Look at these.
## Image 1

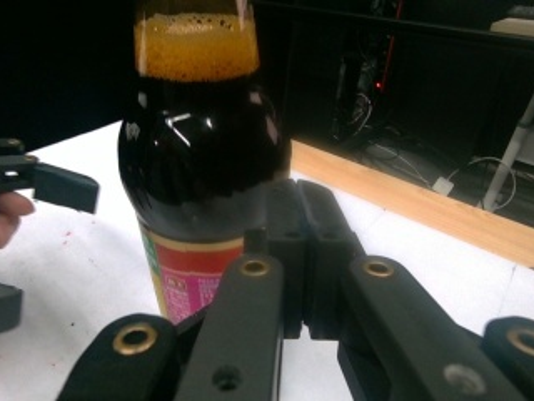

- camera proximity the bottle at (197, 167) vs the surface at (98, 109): the bottle at (197, 167)
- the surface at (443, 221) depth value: 38.1 centimetres
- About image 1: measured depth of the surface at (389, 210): 39.6 centimetres
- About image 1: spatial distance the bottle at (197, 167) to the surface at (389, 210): 32.5 centimetres
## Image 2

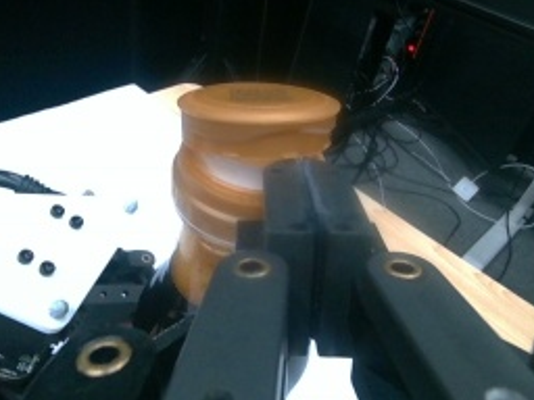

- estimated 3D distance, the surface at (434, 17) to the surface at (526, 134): 58.5 centimetres
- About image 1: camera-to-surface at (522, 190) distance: 164.8 centimetres
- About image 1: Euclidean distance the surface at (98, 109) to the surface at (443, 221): 98.7 centimetres
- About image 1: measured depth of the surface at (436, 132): 167.7 centimetres
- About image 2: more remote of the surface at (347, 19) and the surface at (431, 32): the surface at (431, 32)
